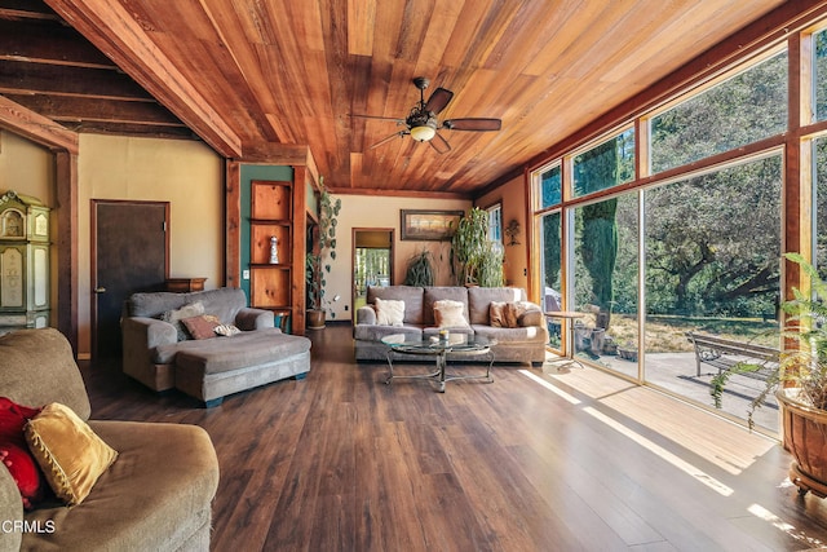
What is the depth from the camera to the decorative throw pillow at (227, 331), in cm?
378.3
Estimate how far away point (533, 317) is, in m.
4.58
